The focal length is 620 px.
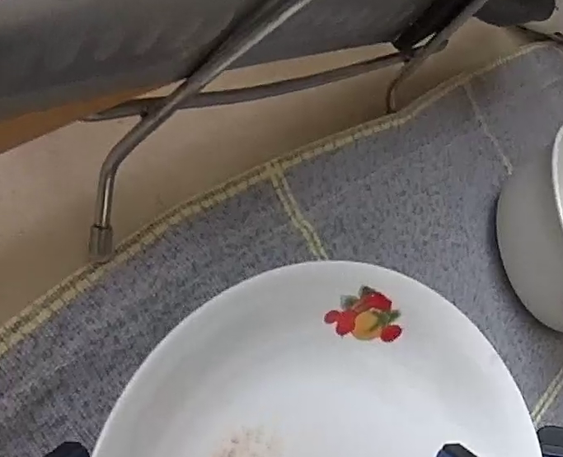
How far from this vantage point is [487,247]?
0.929 feet

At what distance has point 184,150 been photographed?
0.206 metres

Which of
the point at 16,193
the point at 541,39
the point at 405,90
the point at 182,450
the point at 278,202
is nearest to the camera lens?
the point at 182,450

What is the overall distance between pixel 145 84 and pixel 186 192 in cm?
6.6

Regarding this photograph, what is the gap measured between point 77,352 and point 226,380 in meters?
0.043

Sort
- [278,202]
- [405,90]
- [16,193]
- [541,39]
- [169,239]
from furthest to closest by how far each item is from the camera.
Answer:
[541,39] > [405,90] > [278,202] > [169,239] > [16,193]

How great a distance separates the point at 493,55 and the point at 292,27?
0.235 m

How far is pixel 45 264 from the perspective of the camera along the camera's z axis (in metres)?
0.169

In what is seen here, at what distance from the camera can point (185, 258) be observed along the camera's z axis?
7.56 inches

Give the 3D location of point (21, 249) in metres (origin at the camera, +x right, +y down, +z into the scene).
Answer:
(-0.075, 0.005, 0.166)

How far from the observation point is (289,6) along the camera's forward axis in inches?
5.19

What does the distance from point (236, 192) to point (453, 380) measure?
0.096 metres

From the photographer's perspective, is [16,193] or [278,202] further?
[278,202]

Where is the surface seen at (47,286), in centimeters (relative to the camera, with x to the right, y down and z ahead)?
(-6.7, 1.6, 16.7)

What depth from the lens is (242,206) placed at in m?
0.211

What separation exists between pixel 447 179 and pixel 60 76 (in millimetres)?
207

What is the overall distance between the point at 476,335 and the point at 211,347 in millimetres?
86

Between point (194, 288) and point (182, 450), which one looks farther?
point (194, 288)

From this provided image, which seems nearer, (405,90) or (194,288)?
(194,288)

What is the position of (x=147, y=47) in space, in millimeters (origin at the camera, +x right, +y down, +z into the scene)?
(-27, -38, 122)

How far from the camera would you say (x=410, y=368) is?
0.613 feet

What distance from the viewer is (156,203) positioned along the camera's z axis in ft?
0.636

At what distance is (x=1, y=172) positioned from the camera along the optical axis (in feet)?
0.559
